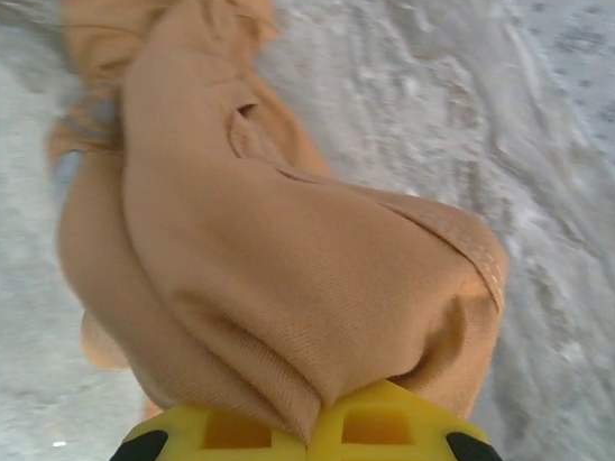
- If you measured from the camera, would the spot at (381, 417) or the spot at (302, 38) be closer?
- The spot at (381, 417)
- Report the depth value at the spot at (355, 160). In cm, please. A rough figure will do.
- 38 cm
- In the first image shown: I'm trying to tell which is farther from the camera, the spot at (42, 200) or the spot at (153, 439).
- The spot at (42, 200)
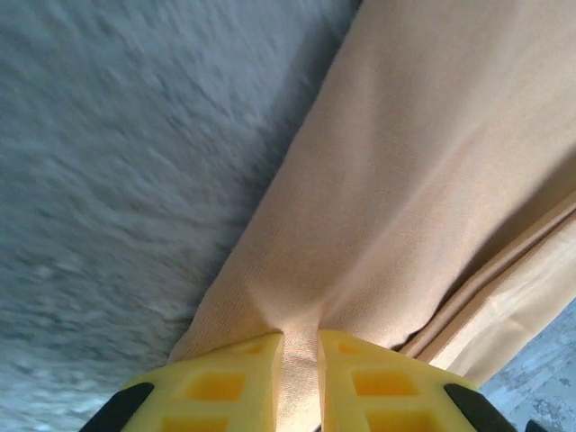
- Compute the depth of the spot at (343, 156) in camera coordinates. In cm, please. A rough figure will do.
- 7 cm
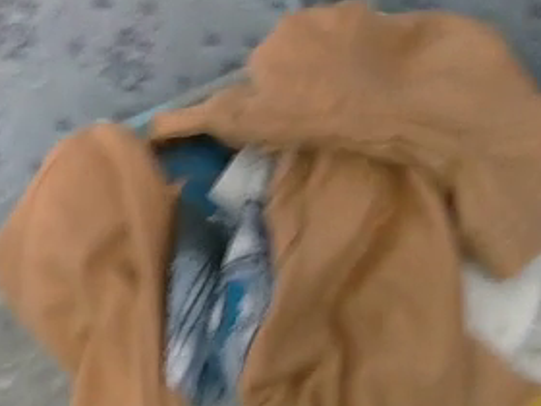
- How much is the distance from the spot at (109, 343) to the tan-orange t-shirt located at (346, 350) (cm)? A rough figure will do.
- 9 cm
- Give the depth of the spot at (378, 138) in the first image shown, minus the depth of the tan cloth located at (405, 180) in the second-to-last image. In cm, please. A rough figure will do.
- 32 cm
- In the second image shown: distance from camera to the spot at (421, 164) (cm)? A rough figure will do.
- 8 cm
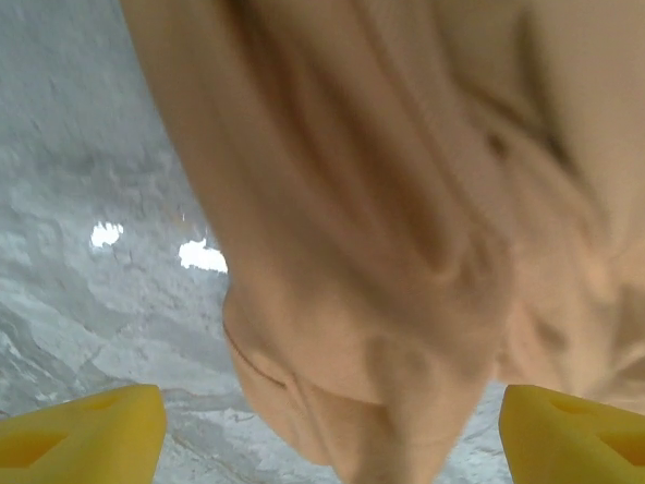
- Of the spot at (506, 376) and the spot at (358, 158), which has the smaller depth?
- The spot at (358, 158)
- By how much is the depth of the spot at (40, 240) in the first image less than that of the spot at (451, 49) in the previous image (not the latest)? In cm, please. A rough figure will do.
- 6 cm
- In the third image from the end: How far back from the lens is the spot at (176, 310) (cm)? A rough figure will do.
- 7 cm
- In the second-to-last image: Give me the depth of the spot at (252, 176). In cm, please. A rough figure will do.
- 30 cm
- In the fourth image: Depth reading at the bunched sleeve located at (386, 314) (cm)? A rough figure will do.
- 13 cm
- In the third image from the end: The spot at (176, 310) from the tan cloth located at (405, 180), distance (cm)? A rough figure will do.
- 5 cm
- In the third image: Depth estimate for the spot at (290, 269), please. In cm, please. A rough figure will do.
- 25 cm
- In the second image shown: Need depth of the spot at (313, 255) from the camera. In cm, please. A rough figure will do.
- 8 cm
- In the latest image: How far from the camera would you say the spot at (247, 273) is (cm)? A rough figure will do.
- 13 cm
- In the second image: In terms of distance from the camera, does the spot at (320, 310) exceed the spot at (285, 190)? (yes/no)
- Yes
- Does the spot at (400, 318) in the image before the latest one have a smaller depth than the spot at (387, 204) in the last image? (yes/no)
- No
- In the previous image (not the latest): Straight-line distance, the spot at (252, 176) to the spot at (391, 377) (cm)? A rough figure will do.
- 9 cm
